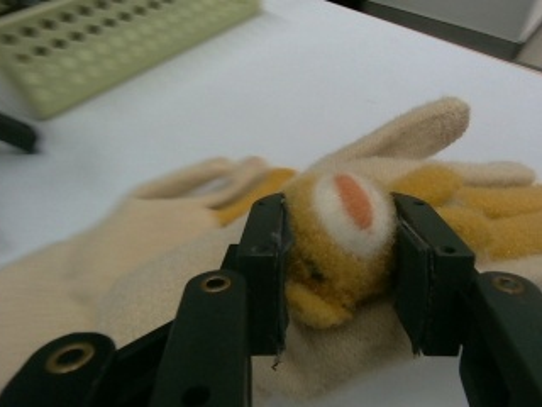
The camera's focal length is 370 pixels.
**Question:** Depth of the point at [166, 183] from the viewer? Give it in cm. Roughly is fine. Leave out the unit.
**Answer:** 23

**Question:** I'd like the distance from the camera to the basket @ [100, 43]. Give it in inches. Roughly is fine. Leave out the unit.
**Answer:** 13

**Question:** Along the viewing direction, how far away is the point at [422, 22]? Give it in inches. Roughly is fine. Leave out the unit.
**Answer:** 60

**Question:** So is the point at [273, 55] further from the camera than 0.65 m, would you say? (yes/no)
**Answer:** no

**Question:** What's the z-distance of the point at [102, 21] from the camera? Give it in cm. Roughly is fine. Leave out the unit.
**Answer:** 32

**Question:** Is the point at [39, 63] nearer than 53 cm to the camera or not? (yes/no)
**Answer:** yes

